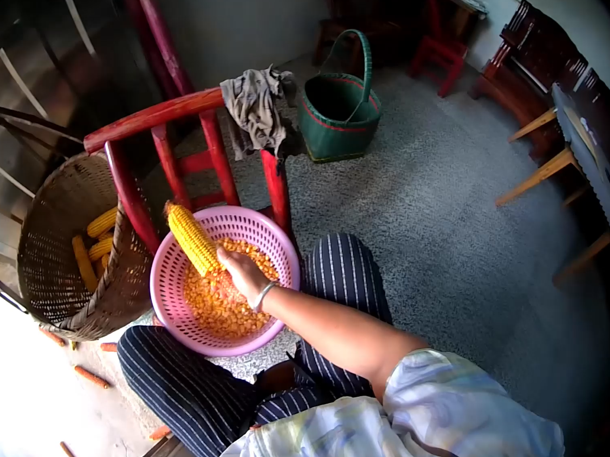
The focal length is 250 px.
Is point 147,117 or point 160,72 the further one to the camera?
point 160,72

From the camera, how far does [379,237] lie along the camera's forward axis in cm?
88.3

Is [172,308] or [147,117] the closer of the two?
[147,117]

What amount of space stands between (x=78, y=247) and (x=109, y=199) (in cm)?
21.0

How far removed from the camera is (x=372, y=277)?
366mm

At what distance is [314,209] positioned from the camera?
0.891 m

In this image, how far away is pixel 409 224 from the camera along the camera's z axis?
914mm

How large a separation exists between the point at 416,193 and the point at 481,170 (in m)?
0.559

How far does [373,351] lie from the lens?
0.274 metres

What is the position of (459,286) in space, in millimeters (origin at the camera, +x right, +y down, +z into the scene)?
(628, 236, 852)

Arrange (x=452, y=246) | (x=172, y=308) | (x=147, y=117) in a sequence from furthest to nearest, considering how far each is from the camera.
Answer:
(x=452, y=246), (x=172, y=308), (x=147, y=117)

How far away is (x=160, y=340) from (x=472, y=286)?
109.0 centimetres

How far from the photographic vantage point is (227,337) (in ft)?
1.503

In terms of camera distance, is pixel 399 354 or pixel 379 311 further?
pixel 379 311

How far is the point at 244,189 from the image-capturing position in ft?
2.893

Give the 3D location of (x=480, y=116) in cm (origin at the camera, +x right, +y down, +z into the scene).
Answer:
(126.5, -78.8, 132.6)

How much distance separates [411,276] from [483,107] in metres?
1.666

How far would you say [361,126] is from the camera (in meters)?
0.735

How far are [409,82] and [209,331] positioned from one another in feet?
5.201

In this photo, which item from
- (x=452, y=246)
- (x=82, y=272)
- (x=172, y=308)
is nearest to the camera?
(x=172, y=308)

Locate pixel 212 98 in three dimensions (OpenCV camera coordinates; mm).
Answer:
(-146, -208, 339)

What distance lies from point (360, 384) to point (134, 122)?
0.559 metres

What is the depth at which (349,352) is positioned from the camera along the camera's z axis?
293 mm
